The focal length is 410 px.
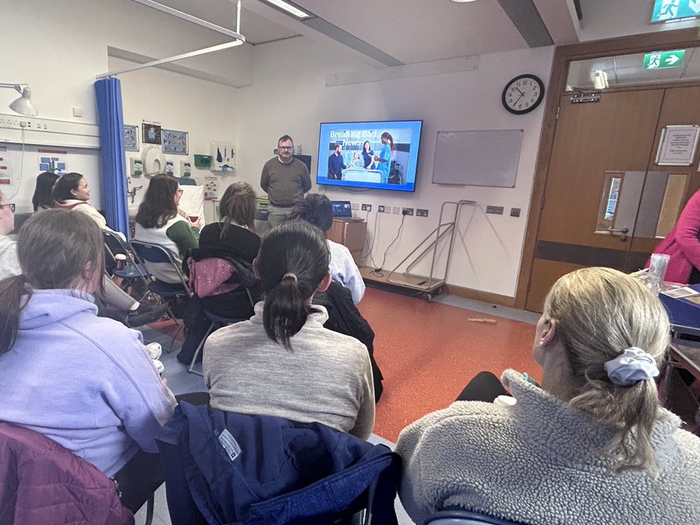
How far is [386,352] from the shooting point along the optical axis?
3.14 metres

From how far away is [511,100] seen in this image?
430 centimetres

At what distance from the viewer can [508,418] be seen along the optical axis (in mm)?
740

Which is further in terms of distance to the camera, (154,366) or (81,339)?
(154,366)

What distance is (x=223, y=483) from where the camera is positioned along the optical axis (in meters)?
0.71

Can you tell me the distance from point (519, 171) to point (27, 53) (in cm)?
493

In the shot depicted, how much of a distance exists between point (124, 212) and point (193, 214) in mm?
997

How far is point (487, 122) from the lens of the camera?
4.46m

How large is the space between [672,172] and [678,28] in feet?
3.70

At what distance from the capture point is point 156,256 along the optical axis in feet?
8.40

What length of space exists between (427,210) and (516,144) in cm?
113

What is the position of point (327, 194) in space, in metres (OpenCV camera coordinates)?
(-0.35, -0.93, 5.54)

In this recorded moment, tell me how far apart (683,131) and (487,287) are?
2.07 metres

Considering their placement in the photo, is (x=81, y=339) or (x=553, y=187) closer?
(x=81, y=339)

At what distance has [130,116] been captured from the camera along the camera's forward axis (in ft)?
15.9

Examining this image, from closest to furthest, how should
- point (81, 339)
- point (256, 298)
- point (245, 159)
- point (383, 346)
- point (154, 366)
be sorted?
point (81, 339), point (154, 366), point (256, 298), point (383, 346), point (245, 159)

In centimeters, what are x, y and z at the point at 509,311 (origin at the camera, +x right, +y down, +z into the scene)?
(161, 50, 450)

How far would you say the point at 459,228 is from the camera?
4798mm

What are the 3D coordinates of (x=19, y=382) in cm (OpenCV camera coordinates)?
(-70, 25, 78)

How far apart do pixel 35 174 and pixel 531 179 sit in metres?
4.99

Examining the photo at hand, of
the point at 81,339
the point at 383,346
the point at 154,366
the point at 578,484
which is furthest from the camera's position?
the point at 383,346

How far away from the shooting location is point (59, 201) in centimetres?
295

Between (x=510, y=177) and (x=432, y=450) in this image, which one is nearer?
(x=432, y=450)
